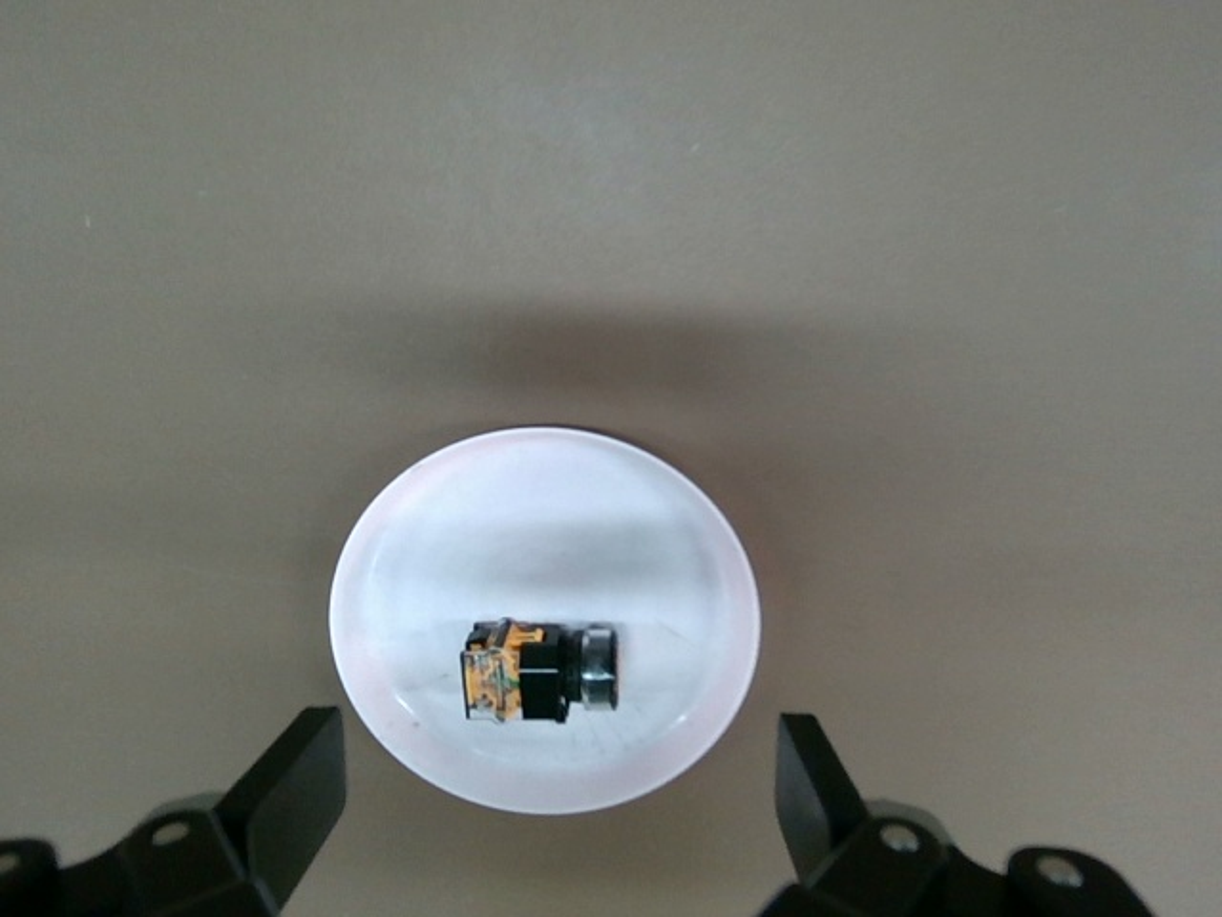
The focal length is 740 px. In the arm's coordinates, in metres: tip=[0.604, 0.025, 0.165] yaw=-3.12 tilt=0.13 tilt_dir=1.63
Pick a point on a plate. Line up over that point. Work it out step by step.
Plate: pixel (552, 516)
Going straight down, the gripper lands at: (584, 509)
Error right in the image ≈ -0.014 m
Error up in the image ≈ -0.004 m
Image right, in the arm's axes = (cos(yaw), sin(yaw)) = (cos(-3.12), sin(-3.12)) = (-1.000, -0.022)
Image up, in the arm's axes = (-sin(yaw), cos(yaw)) = (0.022, -1.000)
Move = error right · image right + error up · image up = -0.014 · (-1.000, -0.022) + (-0.004) · (0.022, -1.000) = (0.014, 0.004) m
Goal = tip + move = (0.604, 0.025) + (0.014, 0.004) = (0.618, 0.029) m
Length of the move = √(0.014² + 0.004²) = 0.015 m
Lined up already (within 0.02 m)? 0.015 < 0.02, so yes
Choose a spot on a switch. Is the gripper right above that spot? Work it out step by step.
Switch: pixel (526, 673)
Going straight down, the gripper lands at: (584, 509)
Error right in the image ≈ -0.025 m
Error up in the image ≈ -0.063 m
Image right, in the arm's axes = (cos(yaw), sin(yaw)) = (cos(-3.12), sin(-3.12)) = (-1.000, -0.022)
Image up, in the arm's axes = (-sin(yaw), cos(yaw)) = (0.022, -1.000)
Move = error right · image right + error up · image up = -0.025 · (-1.000, -0.022) + (-0.063) · (0.022, -1.000) = (0.024, 0.064) m
Goal = tip + move = (0.604, 0.025) + (0.024, 0.064) = (0.628, 0.089) m
Length of the move = √(0.024² + 0.064²) = 0.068 m
Lined up (within 0.02 m)? 0.068 ≥ 0.02, so no
